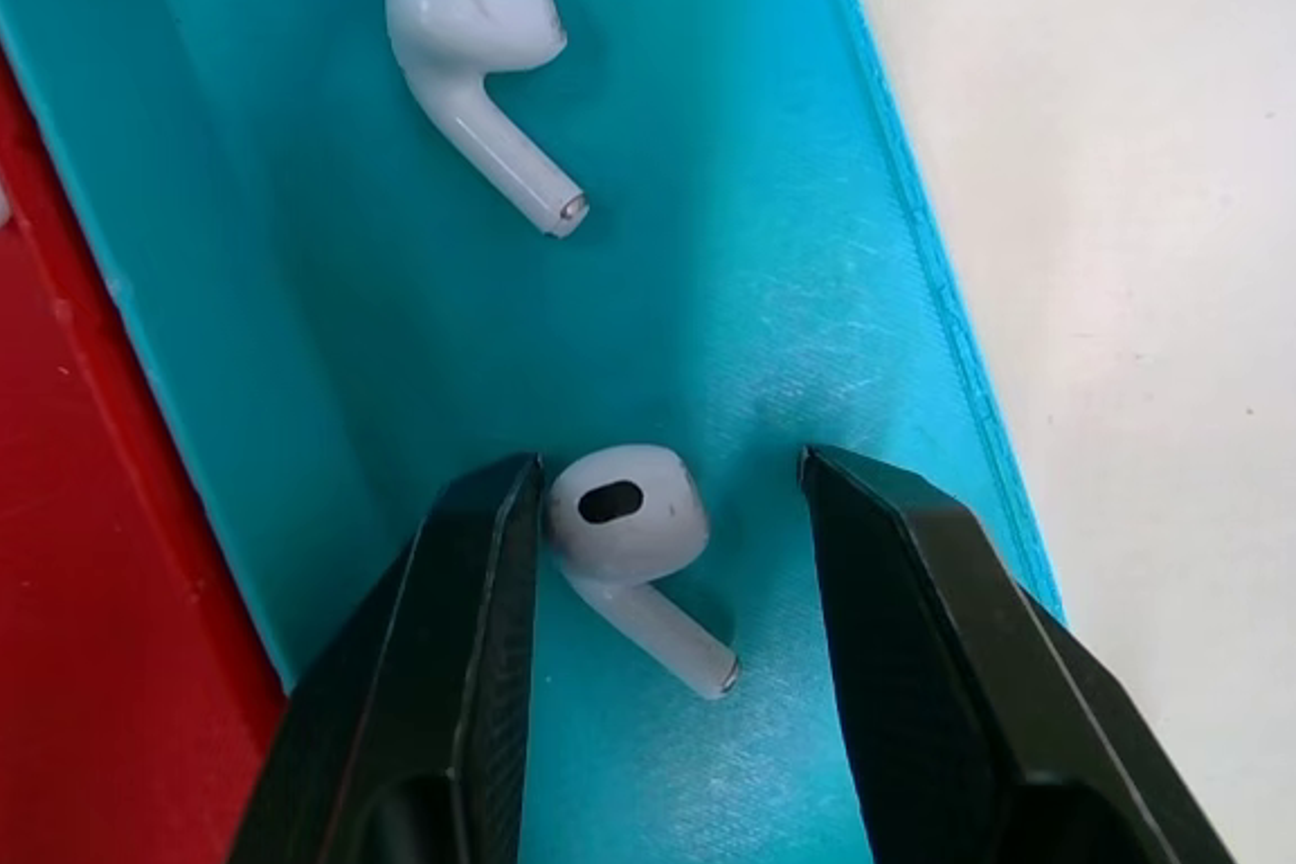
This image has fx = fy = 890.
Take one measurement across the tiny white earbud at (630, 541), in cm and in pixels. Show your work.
Physical size ~ 2.6 cm
Edges: (611, 449), (656, 660)
Apparent size = sqrt((656 - 611)**2 + (660 - 449)**2) = 216 px
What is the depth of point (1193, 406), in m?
0.112
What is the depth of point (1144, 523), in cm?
11.4
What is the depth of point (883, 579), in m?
0.074
